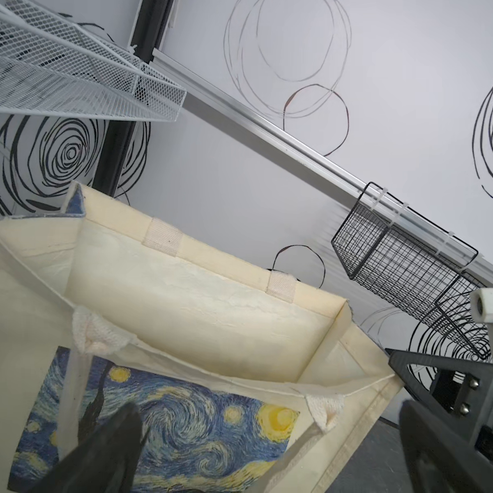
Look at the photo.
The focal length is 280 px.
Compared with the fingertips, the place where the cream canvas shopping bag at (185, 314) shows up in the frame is higher.
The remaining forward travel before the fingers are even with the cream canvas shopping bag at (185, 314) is 19.9 cm.
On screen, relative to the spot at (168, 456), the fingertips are higher.
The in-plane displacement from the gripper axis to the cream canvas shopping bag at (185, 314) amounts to 9.9 cm to the left and 12.5 cm down.
